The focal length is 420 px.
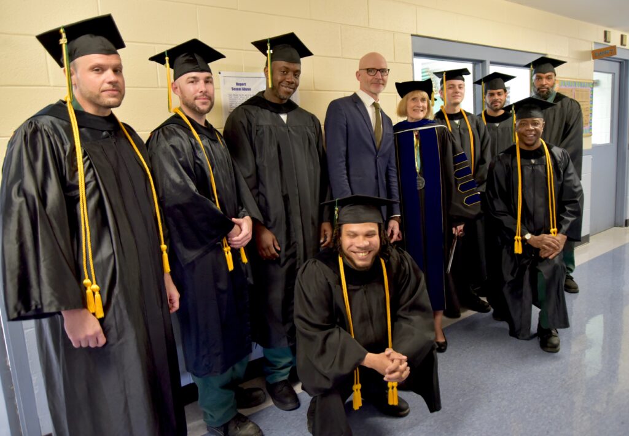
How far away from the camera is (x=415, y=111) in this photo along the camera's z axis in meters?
2.65

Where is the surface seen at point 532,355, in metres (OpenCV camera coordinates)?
(1.35, 0.85, 2.58)

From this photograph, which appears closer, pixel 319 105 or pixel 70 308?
pixel 70 308

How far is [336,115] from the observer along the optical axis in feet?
8.12

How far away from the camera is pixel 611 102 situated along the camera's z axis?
5652 millimetres

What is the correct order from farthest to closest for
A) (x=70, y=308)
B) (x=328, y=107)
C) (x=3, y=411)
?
(x=328, y=107) → (x=3, y=411) → (x=70, y=308)

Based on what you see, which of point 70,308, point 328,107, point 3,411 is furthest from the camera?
point 328,107

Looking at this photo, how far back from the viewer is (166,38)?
221cm

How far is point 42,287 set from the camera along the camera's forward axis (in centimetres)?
125

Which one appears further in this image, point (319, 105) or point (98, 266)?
point (319, 105)

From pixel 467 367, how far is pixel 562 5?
155 inches

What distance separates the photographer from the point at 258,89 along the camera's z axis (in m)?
2.56

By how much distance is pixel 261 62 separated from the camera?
100.0 inches

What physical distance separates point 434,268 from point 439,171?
0.62m

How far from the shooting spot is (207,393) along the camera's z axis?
1944 mm

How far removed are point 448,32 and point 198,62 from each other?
8.38ft

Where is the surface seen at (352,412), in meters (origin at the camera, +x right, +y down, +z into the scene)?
(0.20, 0.99, 2.12)

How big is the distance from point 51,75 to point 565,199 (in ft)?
9.87

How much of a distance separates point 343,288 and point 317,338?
248 mm

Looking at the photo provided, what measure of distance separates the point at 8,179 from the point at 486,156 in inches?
118

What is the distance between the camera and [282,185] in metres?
2.22

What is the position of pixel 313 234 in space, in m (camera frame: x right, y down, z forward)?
(-0.01, 0.09, 2.32)

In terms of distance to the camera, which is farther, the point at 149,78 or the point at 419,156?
the point at 419,156
